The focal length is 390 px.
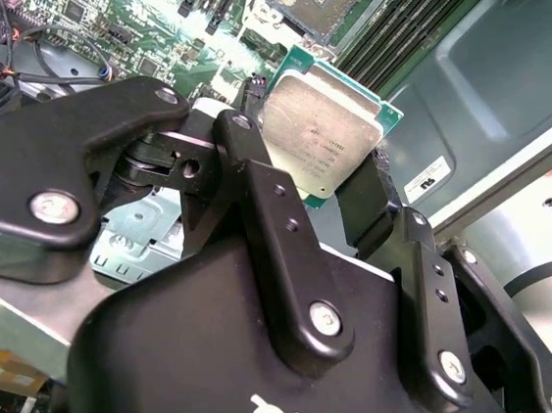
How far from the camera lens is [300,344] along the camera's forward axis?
0.06 m

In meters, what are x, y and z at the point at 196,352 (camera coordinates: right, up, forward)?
(-0.012, -0.023, 0.060)

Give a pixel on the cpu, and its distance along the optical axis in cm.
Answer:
(321, 138), 15.0 cm

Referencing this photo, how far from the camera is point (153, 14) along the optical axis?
10.76 inches

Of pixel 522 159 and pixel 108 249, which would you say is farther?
pixel 108 249

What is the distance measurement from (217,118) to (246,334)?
0.07 meters

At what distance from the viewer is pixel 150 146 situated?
0.11 meters

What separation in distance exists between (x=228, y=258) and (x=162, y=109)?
4.8cm

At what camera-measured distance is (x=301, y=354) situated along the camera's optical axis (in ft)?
0.21

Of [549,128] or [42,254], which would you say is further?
[549,128]

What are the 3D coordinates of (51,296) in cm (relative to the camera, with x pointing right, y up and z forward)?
(-3.7, -1.5, 6.4)

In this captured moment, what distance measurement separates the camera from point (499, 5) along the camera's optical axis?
24.7cm

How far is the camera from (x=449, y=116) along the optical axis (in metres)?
0.23

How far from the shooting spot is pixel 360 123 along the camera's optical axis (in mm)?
147

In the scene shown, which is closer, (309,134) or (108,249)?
(309,134)

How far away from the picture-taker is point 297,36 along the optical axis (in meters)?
0.27
